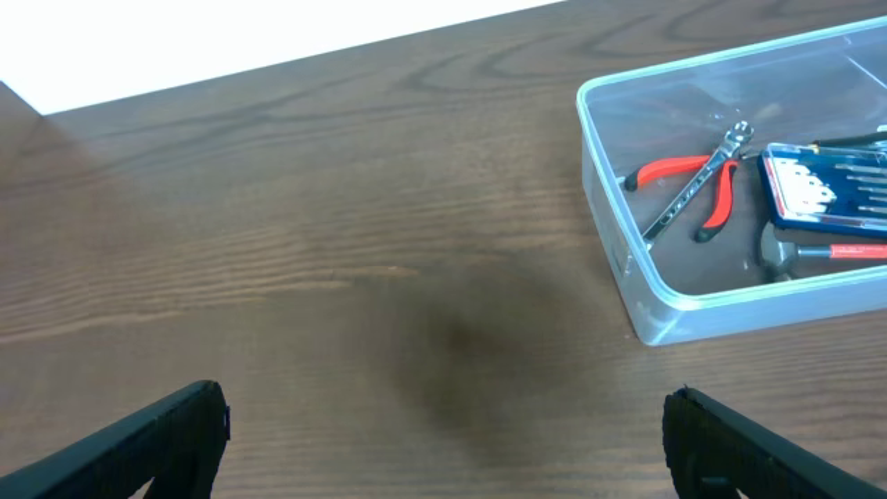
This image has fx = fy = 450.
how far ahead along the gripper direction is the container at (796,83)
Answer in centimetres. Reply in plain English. Along where the gripper points, the separation between its tips and the container at (796,83) is 30.4cm.
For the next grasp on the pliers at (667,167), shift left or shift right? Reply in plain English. To grasp the pliers at (667,167), the jaws have to slide right.
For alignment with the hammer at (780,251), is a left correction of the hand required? no
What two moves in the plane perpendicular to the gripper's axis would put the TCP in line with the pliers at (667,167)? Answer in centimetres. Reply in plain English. Aligning the claw with the pliers at (667,167) in the gripper frame takes 18.7cm to the right and 3.2cm down.
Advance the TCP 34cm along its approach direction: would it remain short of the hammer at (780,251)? no
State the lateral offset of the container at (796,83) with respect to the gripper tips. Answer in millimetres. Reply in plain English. For the fingers to line up with the container at (796,83), the hand should shift 276mm to the right.
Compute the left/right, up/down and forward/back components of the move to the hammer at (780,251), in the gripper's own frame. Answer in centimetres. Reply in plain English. Using the gripper's own axes, the move from the fingertips to the hammer at (780,251) is 24.3cm to the right, 7.2cm down and 22.1cm forward.
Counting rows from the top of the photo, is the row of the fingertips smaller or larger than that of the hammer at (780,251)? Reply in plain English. The row number is larger for the fingertips.
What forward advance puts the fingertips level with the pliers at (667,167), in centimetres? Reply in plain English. The approach depth from the fingertips to the pliers at (667,167) is about 30.4cm.
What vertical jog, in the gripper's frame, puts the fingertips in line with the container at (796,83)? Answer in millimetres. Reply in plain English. For the arm to point straight at the container at (796,83), its up/down shift in the tool frame is 35mm up.
